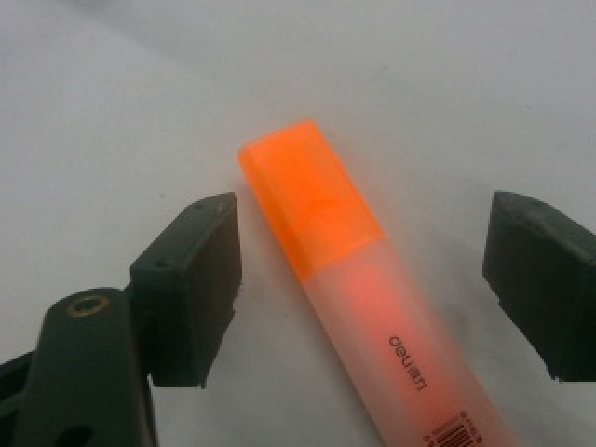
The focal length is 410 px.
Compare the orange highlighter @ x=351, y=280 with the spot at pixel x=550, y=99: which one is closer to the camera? The orange highlighter @ x=351, y=280
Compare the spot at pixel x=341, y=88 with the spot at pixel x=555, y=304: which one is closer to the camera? The spot at pixel x=555, y=304
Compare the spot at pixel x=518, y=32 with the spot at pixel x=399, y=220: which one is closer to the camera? The spot at pixel x=399, y=220
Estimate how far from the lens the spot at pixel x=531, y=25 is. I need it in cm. ~14 centimeters
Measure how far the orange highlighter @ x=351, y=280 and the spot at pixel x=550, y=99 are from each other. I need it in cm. ~10 centimeters
